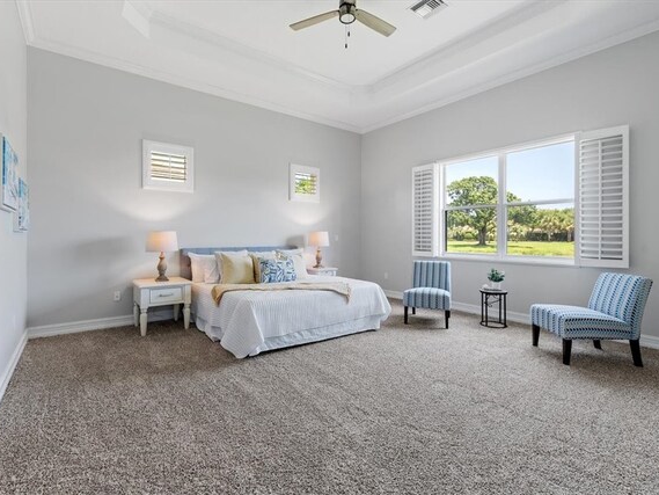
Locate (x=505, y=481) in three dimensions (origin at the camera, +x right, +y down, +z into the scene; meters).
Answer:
(0.81, 1.08, 1.66)

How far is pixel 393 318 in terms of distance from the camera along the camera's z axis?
5043 mm

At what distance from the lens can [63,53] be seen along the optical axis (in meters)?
3.99

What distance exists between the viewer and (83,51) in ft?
13.3

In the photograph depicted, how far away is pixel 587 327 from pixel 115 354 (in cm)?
435

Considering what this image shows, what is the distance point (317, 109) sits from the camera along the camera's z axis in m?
6.03

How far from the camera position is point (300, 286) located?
405 centimetres

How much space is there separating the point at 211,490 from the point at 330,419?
840mm

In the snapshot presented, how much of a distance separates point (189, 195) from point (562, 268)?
496cm

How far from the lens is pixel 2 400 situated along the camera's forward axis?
2.33m

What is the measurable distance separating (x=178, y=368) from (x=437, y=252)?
4.26 m

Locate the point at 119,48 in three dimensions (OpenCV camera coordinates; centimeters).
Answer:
(-244, -232, 406)

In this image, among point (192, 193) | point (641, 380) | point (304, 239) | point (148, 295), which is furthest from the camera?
point (304, 239)

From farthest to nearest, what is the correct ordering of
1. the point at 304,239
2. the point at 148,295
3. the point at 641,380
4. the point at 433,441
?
the point at 304,239 → the point at 148,295 → the point at 641,380 → the point at 433,441

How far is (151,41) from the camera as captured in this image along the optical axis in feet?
12.9

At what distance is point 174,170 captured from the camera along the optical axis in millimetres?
4804

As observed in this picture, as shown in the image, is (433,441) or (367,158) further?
(367,158)

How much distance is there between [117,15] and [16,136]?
1541 mm

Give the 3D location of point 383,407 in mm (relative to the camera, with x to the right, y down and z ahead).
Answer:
(361, 1068, 2378)

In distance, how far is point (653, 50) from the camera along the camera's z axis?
12.2 feet

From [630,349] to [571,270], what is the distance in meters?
1.09

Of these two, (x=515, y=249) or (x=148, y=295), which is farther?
(x=515, y=249)

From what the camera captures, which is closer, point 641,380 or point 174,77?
point 641,380
